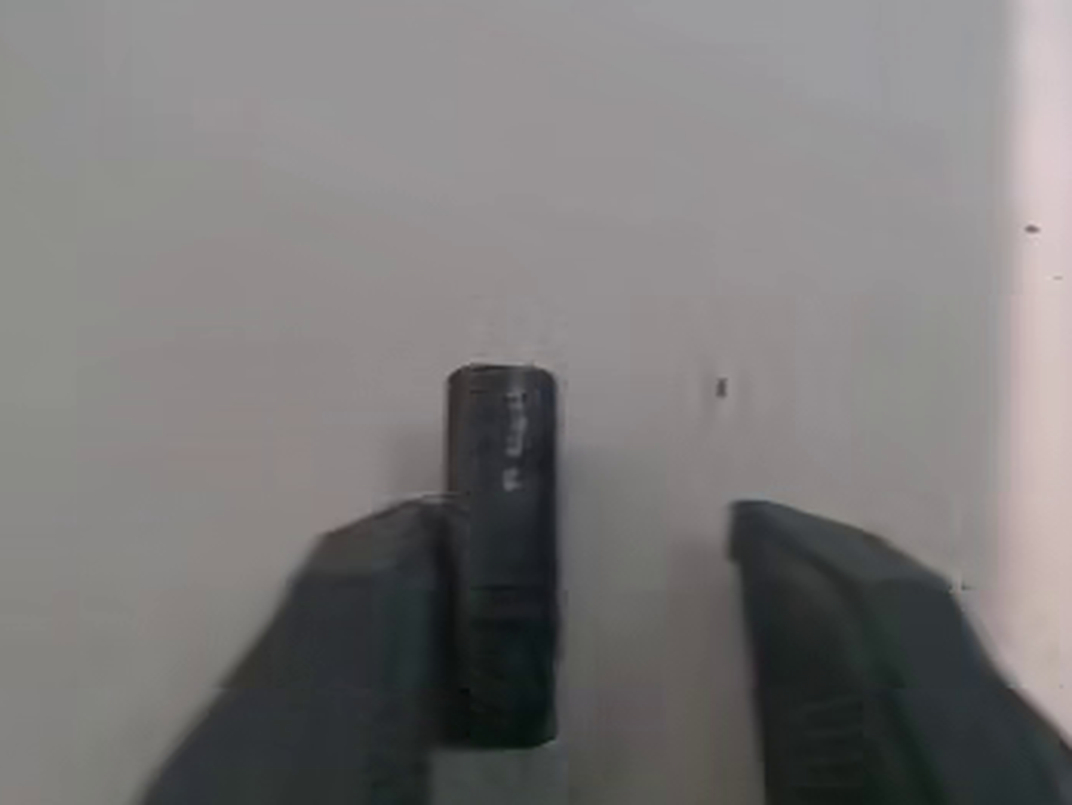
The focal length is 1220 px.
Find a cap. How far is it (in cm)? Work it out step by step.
Pixel: (502, 554)
Endpoints: (500, 367), (500, 748)
Size in pixels = 748 − 367 = 381 px
Physical size ≈ 3.1 cm
Depth = focal length × physical size ÷ size in pixels = 1220 × 3.1 ÷ 381 = 9.9 cm
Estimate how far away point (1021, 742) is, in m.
0.067
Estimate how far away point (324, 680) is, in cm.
7.0
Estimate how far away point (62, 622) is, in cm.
10.1
